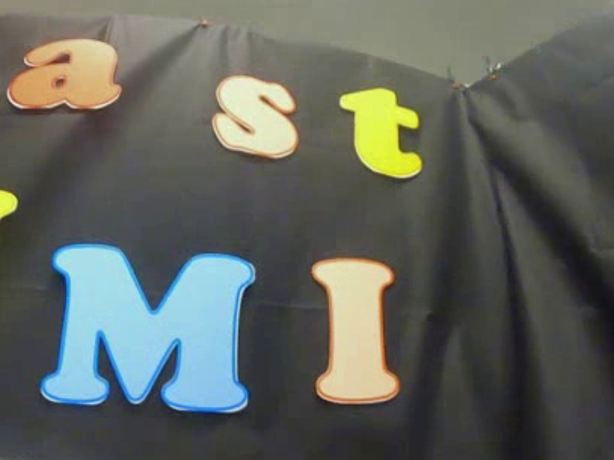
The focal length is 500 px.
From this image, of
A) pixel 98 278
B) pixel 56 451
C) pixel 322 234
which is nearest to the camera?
pixel 56 451

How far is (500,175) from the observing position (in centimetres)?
114.5

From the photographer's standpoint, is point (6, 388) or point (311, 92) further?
point (311, 92)

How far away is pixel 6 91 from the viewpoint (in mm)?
837

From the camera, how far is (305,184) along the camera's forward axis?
38.43 inches

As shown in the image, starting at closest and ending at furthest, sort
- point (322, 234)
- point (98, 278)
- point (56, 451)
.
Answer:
point (56, 451) → point (98, 278) → point (322, 234)

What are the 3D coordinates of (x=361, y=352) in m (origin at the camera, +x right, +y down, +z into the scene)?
(0.106, 0.249, 0.867)

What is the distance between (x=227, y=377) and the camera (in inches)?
30.04

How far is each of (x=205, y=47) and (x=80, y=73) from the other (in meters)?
0.298

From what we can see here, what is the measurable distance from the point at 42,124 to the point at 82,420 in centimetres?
64.4

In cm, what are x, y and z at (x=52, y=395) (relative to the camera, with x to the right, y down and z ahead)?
(-40.3, 29.3, 64.7)

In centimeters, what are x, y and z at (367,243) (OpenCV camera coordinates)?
(12.2, 2.7, 97.1)

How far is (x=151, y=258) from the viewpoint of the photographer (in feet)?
2.625

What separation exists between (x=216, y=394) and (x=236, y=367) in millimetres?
63

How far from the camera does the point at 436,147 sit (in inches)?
46.24

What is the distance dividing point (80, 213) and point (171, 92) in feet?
1.199

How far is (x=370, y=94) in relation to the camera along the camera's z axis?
1.176 metres

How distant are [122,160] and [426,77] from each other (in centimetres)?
89.5

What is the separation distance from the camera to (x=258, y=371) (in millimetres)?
786

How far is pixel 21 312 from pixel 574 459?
3.447 ft

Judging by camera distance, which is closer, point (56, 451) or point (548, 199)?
point (56, 451)

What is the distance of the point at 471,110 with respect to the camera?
128.1 cm

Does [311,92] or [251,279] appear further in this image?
[311,92]
